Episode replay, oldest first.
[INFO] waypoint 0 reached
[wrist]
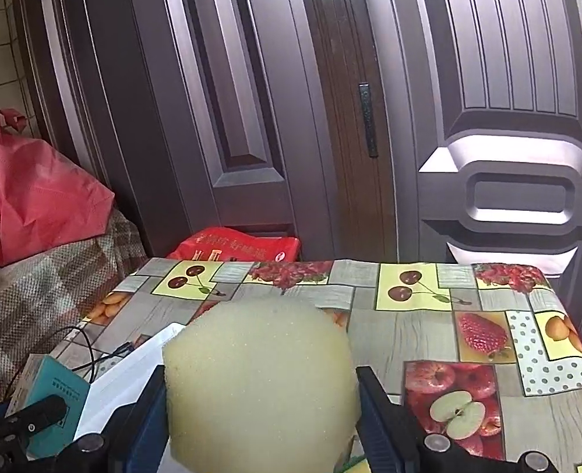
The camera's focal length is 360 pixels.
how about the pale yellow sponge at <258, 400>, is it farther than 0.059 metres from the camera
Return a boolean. True
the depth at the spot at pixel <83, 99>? 0.758 metres
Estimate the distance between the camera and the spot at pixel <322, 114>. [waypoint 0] 0.776 metres
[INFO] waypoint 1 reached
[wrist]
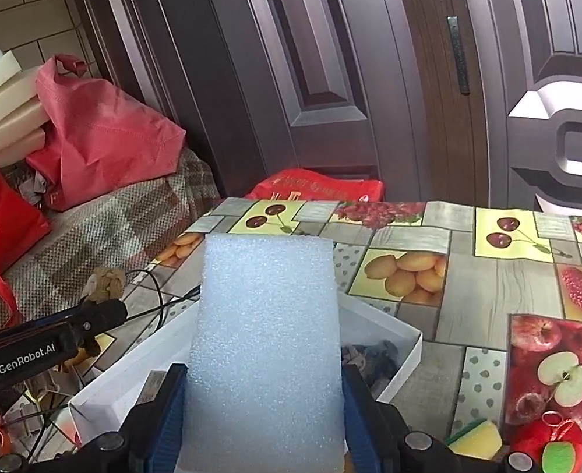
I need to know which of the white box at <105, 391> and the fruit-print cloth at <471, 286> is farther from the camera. The fruit-print cloth
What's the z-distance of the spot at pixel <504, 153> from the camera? 0.680 metres
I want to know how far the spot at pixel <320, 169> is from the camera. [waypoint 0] 0.840 metres
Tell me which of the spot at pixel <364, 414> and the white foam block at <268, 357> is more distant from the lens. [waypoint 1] The white foam block at <268, 357>
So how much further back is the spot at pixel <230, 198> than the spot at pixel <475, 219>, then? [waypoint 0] 0.197 metres
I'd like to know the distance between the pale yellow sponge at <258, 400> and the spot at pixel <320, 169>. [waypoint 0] 0.781 metres
